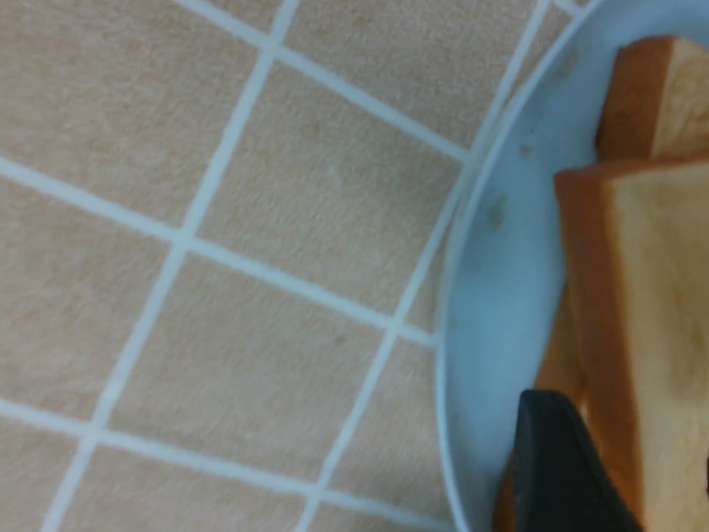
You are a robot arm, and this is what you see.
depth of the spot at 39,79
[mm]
117 millimeters
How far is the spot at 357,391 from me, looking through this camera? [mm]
147 millimeters
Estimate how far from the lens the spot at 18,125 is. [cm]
11.7 centimeters
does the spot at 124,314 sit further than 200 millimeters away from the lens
No
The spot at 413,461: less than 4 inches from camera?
No
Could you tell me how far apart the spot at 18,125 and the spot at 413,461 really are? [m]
0.106 meters
